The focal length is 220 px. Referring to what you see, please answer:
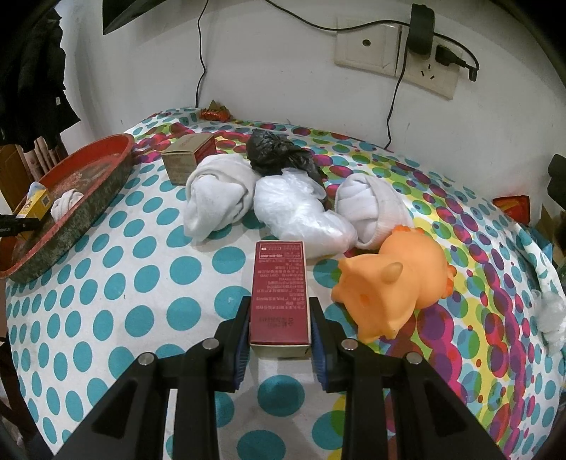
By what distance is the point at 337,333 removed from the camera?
85 mm

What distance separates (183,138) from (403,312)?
0.825 feet

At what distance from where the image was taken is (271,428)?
8.4 centimetres

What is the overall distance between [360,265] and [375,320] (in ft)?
0.096

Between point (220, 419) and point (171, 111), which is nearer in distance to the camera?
point (220, 419)

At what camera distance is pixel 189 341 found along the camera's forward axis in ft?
0.376

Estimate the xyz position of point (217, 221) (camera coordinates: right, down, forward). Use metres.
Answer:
(-0.042, -0.016, 0.144)

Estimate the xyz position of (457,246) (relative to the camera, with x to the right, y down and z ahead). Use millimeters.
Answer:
(176, 2, 161)

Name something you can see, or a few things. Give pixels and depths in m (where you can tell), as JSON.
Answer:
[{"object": "tray", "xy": [88, 191]}, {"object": "black bag", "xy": [279, 155], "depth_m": 0.165}, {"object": "white plastic bag", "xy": [301, 212], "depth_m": 0.135}, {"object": "dark red box", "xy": [279, 289], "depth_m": 0.109}, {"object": "orange toy pig", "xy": [396, 283], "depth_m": 0.087}, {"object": "small brown box", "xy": [187, 155], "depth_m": 0.185}]

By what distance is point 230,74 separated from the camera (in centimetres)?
30.0

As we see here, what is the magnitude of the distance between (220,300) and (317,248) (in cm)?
6.9

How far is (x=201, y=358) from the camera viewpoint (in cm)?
6.6

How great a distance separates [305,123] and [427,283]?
0.315m

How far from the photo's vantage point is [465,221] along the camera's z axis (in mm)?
185

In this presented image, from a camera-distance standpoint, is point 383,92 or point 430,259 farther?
point 383,92

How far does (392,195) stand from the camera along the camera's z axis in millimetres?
137

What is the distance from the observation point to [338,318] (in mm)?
126

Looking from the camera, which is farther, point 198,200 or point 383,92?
point 383,92
